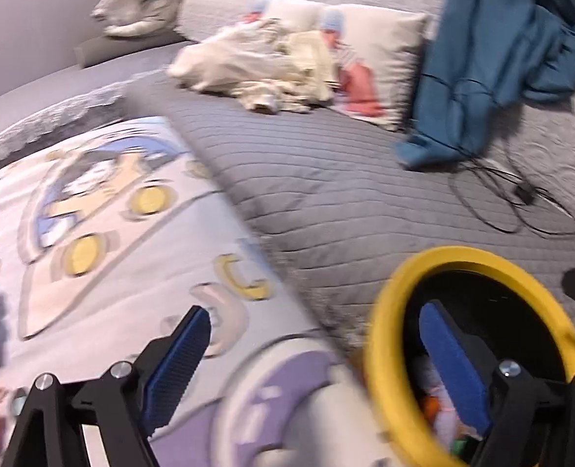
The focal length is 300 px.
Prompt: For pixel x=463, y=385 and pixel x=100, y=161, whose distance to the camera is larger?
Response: pixel x=100, y=161

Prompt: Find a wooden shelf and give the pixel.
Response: not in the image

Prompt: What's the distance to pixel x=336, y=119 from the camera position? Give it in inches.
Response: around 30.1in

